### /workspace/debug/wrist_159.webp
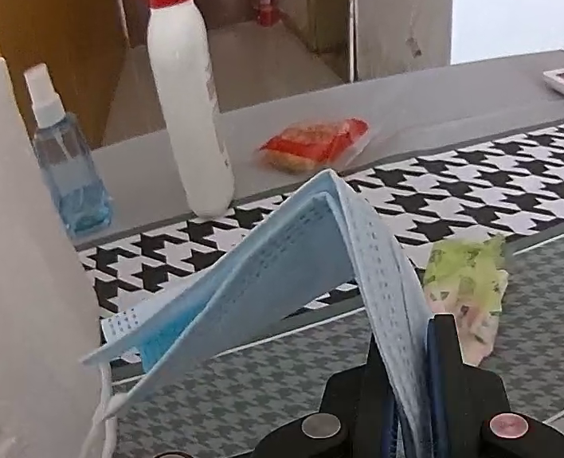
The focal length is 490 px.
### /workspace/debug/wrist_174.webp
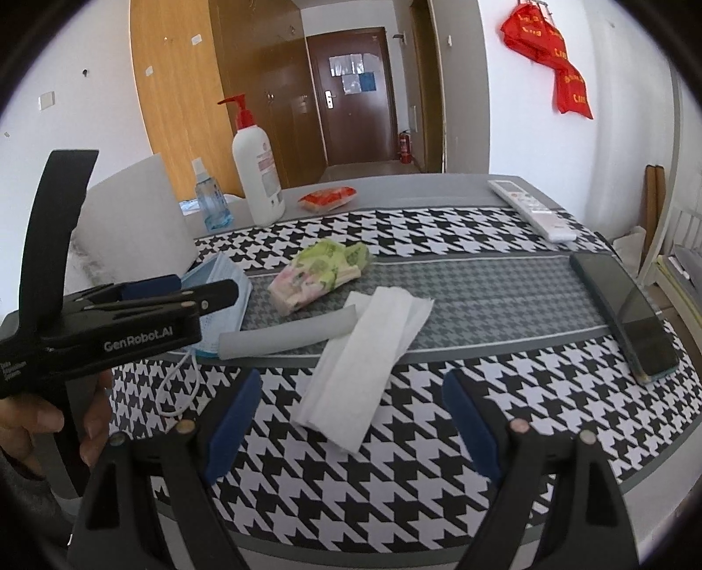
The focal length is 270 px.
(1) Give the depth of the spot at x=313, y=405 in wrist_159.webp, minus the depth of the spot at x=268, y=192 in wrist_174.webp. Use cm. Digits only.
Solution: -11.9
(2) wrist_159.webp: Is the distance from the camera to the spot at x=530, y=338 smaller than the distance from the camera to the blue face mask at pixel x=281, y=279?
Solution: No.
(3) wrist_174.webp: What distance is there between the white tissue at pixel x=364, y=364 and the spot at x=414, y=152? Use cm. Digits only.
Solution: 341.4
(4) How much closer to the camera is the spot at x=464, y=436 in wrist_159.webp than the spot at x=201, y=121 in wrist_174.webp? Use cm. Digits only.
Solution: 94.9
